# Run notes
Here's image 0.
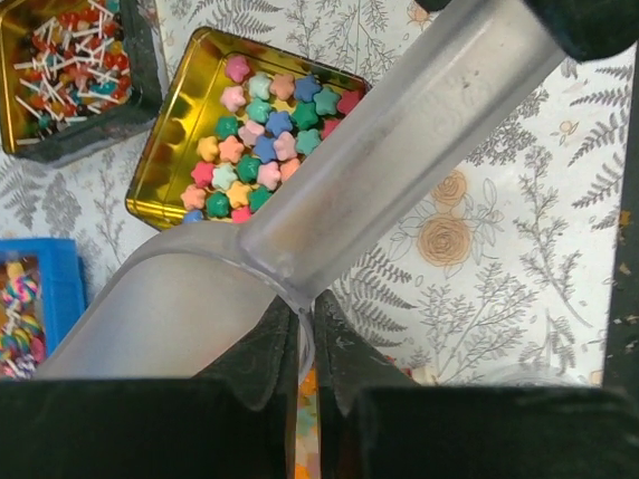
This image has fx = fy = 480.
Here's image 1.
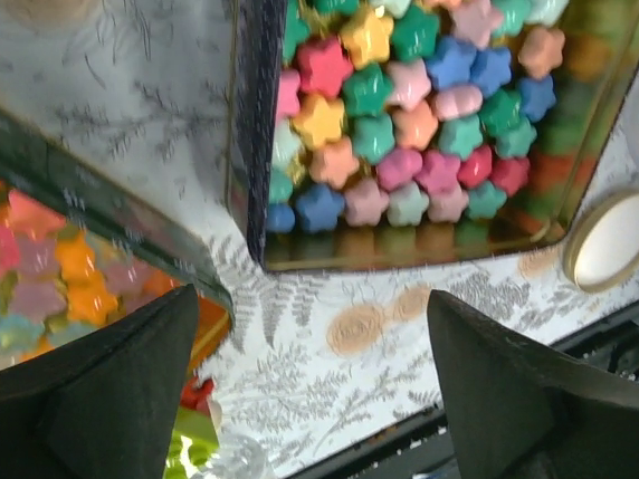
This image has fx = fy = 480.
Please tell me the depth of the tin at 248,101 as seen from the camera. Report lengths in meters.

approximately 0.173 metres

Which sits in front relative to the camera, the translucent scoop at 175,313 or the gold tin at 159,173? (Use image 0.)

the translucent scoop

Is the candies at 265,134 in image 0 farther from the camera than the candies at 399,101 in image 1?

yes

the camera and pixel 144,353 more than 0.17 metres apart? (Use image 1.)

no

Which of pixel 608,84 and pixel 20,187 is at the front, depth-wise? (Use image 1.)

pixel 20,187

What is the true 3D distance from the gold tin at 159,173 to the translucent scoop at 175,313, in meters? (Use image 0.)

approximately 0.333 metres

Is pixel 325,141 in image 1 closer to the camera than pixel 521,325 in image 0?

yes

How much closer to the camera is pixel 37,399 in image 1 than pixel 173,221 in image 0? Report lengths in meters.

0.364 metres

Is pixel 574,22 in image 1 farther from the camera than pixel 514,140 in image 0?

no

